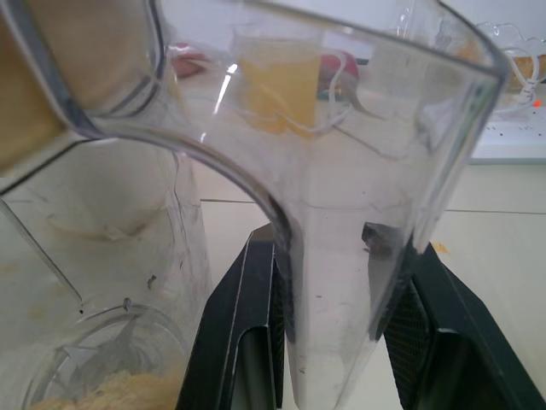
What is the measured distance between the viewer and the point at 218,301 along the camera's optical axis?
0.06 meters

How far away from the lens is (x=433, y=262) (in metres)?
0.07

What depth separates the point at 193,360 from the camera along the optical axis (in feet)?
0.19

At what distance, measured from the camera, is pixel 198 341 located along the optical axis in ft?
0.19

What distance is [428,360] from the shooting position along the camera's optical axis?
6.1 cm

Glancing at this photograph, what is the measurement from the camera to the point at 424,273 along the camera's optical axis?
0.219 feet

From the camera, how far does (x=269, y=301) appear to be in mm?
63

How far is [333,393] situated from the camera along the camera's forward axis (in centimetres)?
9.0

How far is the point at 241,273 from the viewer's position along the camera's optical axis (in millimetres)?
70

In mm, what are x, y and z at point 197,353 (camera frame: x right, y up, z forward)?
(-12, -25, 57)
